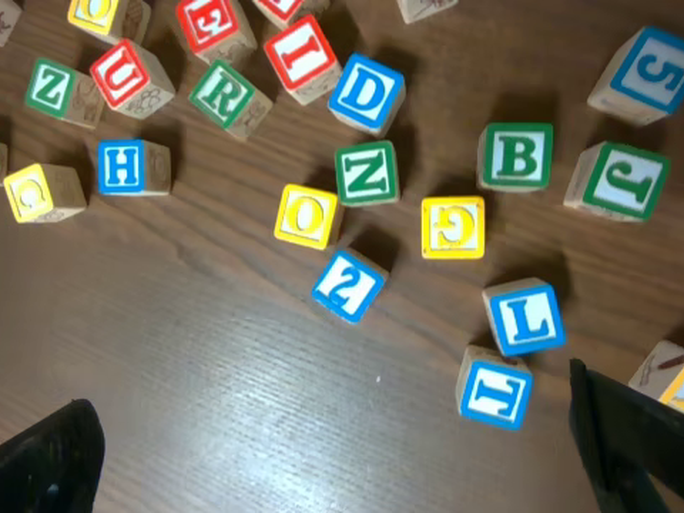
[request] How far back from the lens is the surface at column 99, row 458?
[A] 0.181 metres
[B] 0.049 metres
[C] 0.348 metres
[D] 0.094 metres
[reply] [D] 0.094 metres
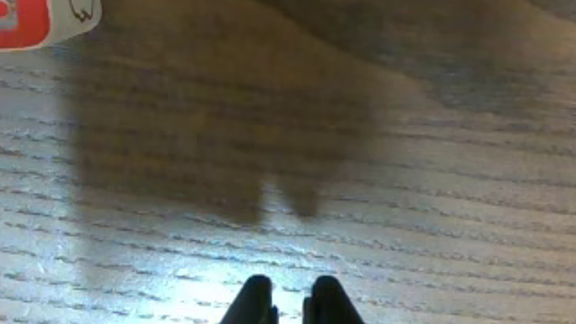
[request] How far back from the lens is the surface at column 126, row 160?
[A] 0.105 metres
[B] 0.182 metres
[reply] [A] 0.105 metres
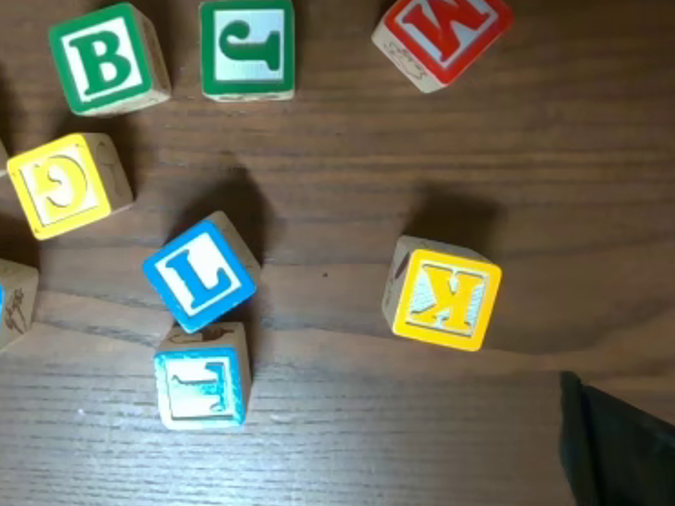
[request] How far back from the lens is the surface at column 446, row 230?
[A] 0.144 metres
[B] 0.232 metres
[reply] [B] 0.232 metres
